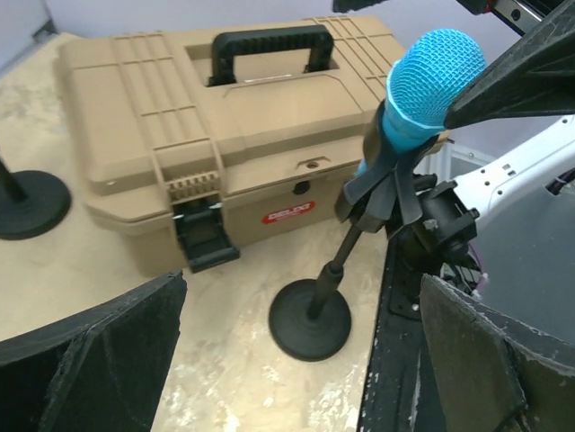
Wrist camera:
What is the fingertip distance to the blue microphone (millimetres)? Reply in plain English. The blue microphone sits 133 mm from the gripper's fingertips.
